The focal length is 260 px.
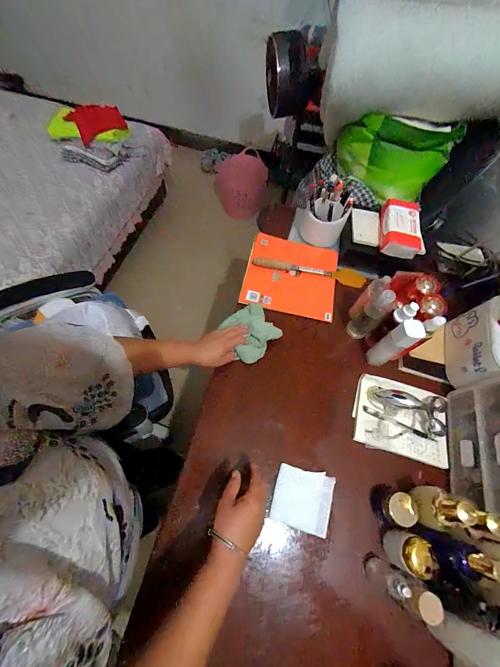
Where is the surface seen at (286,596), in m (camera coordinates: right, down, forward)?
(0.062, 0.444, 0.448)

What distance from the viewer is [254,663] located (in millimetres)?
407

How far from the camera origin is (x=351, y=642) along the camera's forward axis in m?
0.420

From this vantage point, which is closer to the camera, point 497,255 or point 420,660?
point 420,660

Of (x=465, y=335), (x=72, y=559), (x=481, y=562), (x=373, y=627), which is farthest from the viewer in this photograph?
(x=465, y=335)

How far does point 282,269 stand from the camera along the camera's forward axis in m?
0.754

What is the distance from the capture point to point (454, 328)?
0.654 m

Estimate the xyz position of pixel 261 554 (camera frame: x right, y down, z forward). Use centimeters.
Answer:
(1.9, 38.9, 46.6)

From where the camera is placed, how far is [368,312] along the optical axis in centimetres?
60.6

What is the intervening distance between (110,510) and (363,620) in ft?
1.519

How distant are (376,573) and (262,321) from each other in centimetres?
52.7

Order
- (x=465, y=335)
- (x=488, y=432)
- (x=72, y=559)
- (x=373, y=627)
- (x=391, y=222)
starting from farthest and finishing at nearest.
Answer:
(x=391, y=222)
(x=465, y=335)
(x=488, y=432)
(x=373, y=627)
(x=72, y=559)

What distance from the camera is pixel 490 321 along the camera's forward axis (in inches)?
22.69

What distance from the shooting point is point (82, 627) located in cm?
22.4

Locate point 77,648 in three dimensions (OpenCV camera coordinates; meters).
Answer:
(-0.140, 0.255, 0.215)

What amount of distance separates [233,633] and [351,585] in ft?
0.690

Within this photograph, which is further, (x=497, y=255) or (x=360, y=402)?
(x=497, y=255)

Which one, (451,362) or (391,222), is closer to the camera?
(451,362)

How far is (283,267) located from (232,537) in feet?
2.026

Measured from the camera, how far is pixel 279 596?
0.447 m

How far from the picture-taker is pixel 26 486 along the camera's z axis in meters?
0.220

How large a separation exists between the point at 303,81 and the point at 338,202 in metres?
1.012

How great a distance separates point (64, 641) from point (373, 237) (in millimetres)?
866
